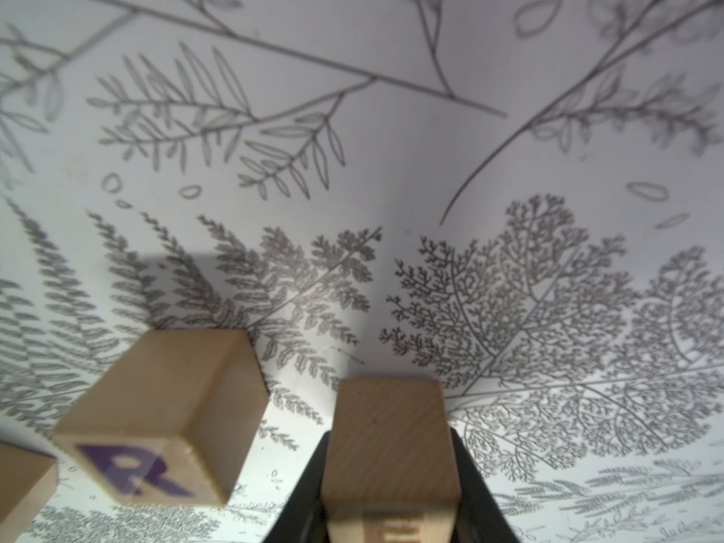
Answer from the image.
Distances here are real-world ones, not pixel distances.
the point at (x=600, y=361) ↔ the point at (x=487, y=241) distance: 2 in
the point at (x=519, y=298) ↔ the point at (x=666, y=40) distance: 2 in
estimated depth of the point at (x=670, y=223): 2 in
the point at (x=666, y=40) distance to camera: 2 in
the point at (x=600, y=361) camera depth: 3 in
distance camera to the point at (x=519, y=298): 3 in
